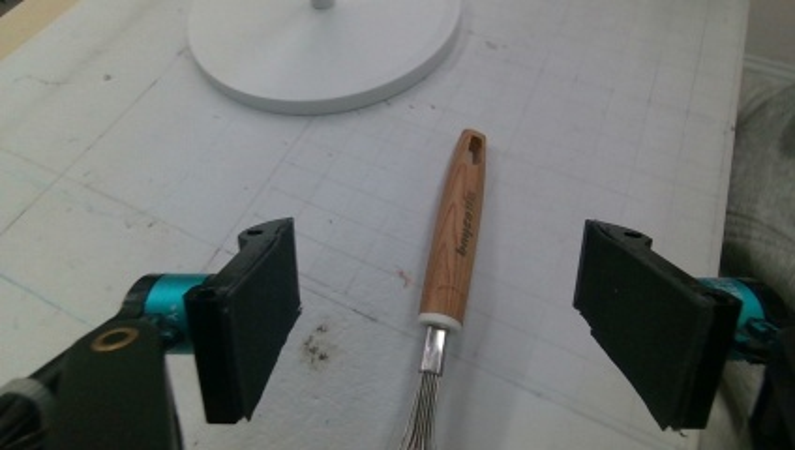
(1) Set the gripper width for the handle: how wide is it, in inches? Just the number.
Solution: 0.8
